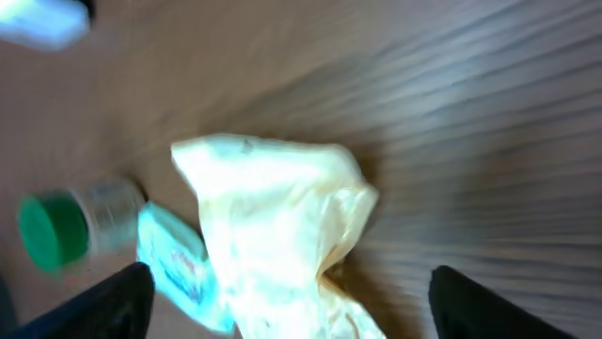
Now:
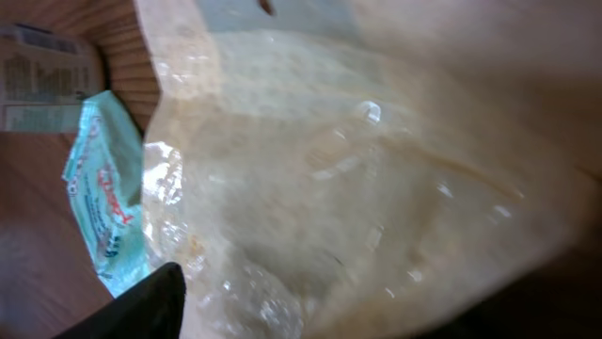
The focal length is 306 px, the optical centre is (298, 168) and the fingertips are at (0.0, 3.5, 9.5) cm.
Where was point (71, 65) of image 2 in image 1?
[125, 196]
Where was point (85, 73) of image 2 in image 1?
[133, 197]
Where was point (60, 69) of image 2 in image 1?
[120, 201]
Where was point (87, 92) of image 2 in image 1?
[138, 207]
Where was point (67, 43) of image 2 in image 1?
[117, 184]
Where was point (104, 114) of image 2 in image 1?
[156, 216]
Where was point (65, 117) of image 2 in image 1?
[129, 229]
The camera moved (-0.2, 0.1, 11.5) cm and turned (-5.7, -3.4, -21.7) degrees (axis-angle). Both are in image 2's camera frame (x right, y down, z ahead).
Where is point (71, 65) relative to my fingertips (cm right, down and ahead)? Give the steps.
Same point in image 1: (125, 196)
Lens distortion: small
Without the rotation = (125, 196) rotated by (5.7, 3.4, 21.7) degrees = (154, 105)
Parallax in x = 154 − 71 = 83 px
Pixels from centre = 154 − 298 = -144 px
Depth = (focal length × move right − pixels from centre × move ahead) / parallax = (306 × (-0.2) − (-144) × 11.5) / 83 = (-61.2 − (-1656)) / 83 = 1594.8 / 83 = 19.2 cm
Right of the camera ≈ -14.4 cm
Down from the camera ≈ -6.6 cm
Offset = (right, down, depth) − fingertips = (-14.4, -6.6, 19.2) − (0.0, 3.5, 9.5) = (-14.4, -10.1, 9.7) cm
If I closed now, would that point be between the fingertips? no
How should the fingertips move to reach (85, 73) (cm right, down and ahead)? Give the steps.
Same point in image 1: (133, 197)
Lens distortion: small
Without the rotation = (133, 197) rotated by (5.7, 3.4, 21.7) degrees = (161, 109)
Parallax in x = 161 − 85 = 76 px
Pixels from centre = 161 − 298 = -137 px
Depth = (focal length × move right − pixels from centre × move ahead) / parallax = (306 × (-0.2) − (-137) × 11.5) / 76 = (-61.2 − (-1575.5)) / 76 = 1514.3 / 76 = 19.9 cm
Right of the camera ≈ -14.0 cm
Down from the camera ≈ -6.2 cm
Offset = (right, down, depth) − fingertips = (-14.0, -6.2, 19.9) − (0.0, 3.5, 9.5) = (-14.0, -9.7, 10.4) cm
If I closed now, would that point be between the fingertips? no
